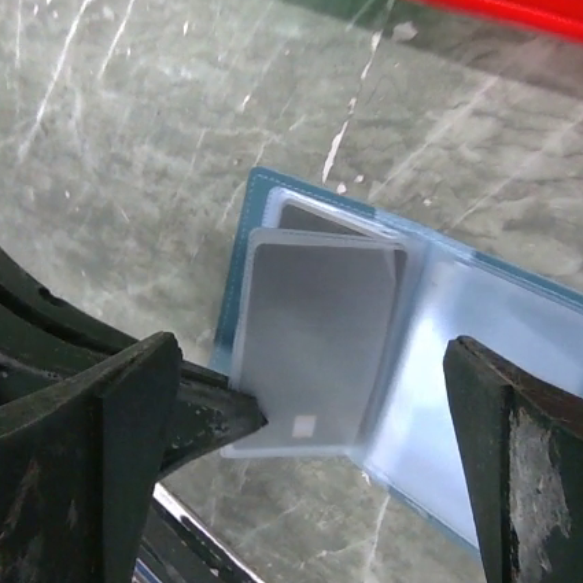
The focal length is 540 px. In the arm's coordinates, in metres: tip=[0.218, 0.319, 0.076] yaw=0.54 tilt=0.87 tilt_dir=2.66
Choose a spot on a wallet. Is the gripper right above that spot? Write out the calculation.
Wallet: at (347, 298)
Spot straight below the gripper: (414, 300)
Offset right in the image ≈ -0.014 m
Offset up in the image ≈ 0.004 m
Image right, in the arm's axes = (cos(yaw), sin(yaw)) = (cos(0.54), sin(0.54)) = (0.858, 0.514)
Image up, in the arm's axes = (-sin(yaw), cos(yaw)) = (-0.514, 0.858)
Move = offset right · image right + offset up · image up = -0.014 · (0.858, 0.514) + 0.004 · (-0.514, 0.858) = (-0.014, -0.004) m
Target = tip + move = (0.218, 0.319) + (-0.014, -0.004) = (0.204, 0.315) m
Distance to move = √((-0.014)² + (-0.004)²) = 0.015 m
Lined up (within 0.02 m)? 0.015 < 0.02, so yes
